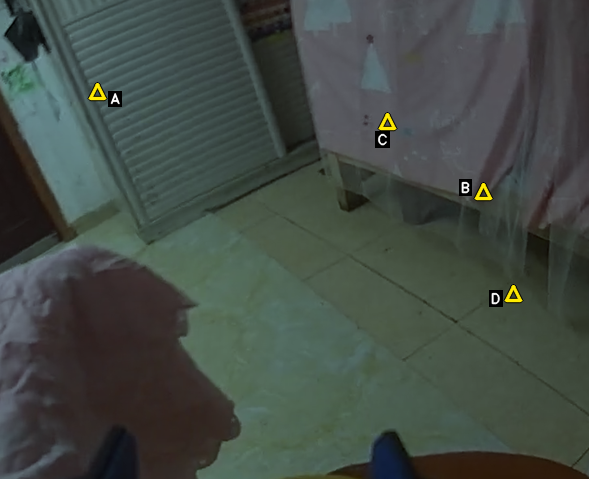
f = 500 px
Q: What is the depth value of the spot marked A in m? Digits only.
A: 1.82
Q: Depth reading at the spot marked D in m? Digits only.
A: 1.27
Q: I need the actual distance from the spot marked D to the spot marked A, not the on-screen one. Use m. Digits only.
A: 1.65
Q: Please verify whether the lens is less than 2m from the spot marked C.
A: Yes.
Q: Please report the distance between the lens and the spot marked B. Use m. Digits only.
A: 1.20
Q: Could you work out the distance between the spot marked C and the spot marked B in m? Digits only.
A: 0.37
